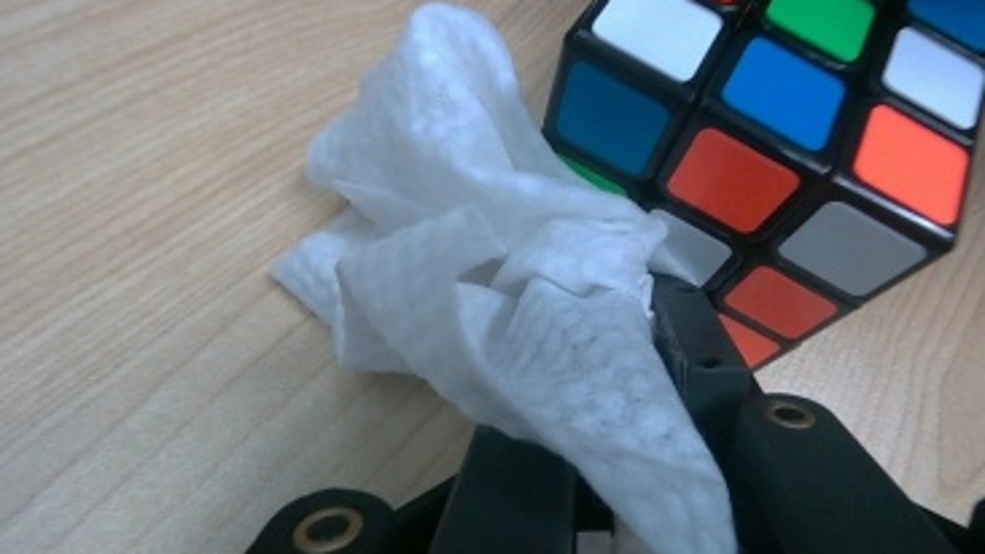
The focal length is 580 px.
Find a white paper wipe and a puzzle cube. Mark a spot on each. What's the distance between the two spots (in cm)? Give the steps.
White paper wipe: pixel (509, 326), depth ~ 7.1 cm
Puzzle cube: pixel (765, 106), depth ~ 7.2 cm
Offset in the image plane ~ 4.2 cm
Depth offset = 7.2 - 7.1 = 0.1 cm
Distance = sqrt(offset in the image plane**2 + depth offset**2) = sqrt(4.2**2 + 0.1**2) = 4.2 cm
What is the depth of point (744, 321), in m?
0.086
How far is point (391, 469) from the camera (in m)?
0.099
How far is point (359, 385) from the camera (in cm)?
10.4
